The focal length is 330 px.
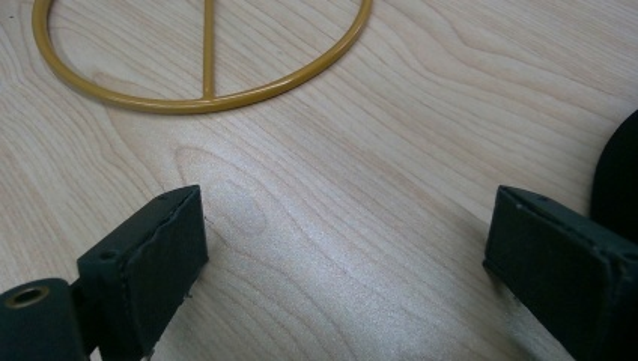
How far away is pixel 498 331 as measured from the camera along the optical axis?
8.8cm

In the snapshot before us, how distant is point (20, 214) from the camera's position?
105 millimetres

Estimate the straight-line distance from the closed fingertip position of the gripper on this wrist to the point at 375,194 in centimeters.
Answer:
1.2

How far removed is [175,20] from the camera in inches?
5.91

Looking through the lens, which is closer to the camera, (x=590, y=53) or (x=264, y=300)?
(x=264, y=300)

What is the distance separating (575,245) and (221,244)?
8.8 centimetres

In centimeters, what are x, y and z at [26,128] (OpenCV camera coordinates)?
(-10.8, -2.0, 12.0)

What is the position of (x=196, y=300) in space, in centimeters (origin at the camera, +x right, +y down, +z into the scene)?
(-3.5, 3.4, 9.3)

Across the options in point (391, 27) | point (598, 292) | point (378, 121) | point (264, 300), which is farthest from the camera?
point (391, 27)

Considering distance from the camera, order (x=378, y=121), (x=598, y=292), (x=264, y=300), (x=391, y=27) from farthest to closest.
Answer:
(x=391, y=27)
(x=378, y=121)
(x=264, y=300)
(x=598, y=292)

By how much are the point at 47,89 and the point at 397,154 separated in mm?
140

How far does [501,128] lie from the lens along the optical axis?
12.1 centimetres

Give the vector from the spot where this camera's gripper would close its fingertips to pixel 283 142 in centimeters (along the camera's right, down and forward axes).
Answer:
(-2.1, -2.2, 0.6)

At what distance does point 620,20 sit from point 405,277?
0.162m

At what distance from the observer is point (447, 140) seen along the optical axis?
11.8 cm

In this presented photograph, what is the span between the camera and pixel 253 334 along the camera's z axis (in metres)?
0.088

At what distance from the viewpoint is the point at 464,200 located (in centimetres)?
10.7

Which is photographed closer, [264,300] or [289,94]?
[264,300]

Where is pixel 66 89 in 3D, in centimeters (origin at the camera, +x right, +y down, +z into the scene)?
(-10.0, -3.7, 12.9)

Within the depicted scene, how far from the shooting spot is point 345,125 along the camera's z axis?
0.398 feet

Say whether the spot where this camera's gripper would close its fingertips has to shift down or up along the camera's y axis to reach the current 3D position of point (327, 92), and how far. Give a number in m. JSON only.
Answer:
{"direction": "up", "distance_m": 0.043}

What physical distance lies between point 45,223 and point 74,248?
15 mm

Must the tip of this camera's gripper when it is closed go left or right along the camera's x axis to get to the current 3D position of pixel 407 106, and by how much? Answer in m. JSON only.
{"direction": "right", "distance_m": 0.025}

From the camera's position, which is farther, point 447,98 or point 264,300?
point 447,98

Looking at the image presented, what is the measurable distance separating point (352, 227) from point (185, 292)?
2.00 inches

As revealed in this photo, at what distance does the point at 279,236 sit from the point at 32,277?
7.3 cm

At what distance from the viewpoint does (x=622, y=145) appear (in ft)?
0.328
